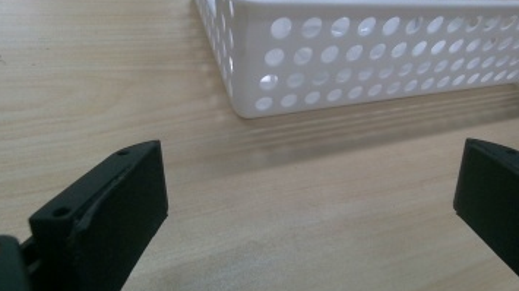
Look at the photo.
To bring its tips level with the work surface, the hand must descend 43 millimeters.
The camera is 129 millimeters above the work surface.
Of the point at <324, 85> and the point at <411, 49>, the point at <411, 49> is higher.
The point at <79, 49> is 0 millimeters above the work surface.
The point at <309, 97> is 18 millimeters above the work surface.
